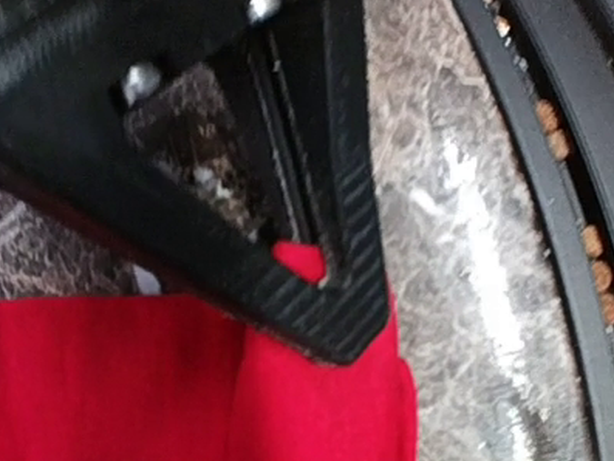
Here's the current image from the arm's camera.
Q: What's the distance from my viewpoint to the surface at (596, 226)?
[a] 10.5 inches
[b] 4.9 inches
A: b
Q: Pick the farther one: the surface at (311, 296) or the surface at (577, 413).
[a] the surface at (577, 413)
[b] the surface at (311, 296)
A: a
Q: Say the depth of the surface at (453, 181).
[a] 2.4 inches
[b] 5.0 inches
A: b
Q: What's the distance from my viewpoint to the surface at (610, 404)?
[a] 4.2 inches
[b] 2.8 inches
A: a
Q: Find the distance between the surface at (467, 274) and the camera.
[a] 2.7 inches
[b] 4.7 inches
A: b
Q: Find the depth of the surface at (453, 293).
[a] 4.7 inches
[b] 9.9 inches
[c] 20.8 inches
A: a
